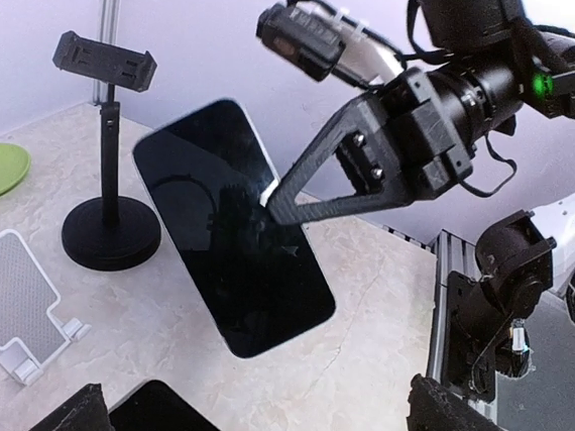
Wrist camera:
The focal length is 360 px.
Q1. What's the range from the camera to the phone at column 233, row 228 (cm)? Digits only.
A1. 19.4

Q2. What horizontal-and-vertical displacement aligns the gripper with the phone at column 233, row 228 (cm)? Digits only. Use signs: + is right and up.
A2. [-1.2, 0.2]

